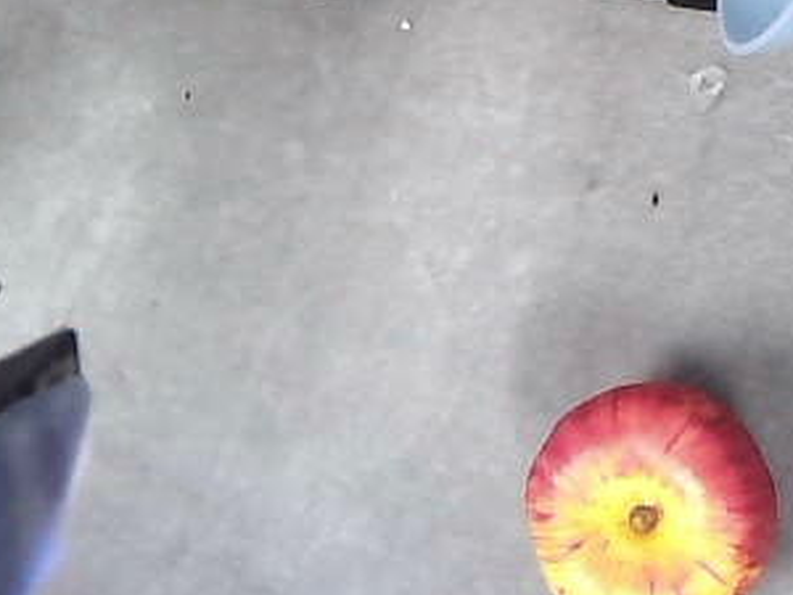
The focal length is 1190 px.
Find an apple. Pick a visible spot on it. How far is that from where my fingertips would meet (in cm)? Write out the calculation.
Where the fingertips would meet: at (493, 364), depth ≈ 13.4 cm
Apple: at (651, 495), depth ≈ 32.5 cm
Forward = object depth − fingertip depth = 32.5 − 13.4 = 19.1 cm
Right of the fingertips ≈ 4.3 cm
Down from the fingertips ≈ 7.3 cm
Straight-line distance = √(forward² + right² + down²) = √(19.1² + 4.3² + 7.3²) = 20.9 cm
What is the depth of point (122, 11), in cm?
54.1
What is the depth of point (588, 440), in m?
0.33
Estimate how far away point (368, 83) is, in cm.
47.4
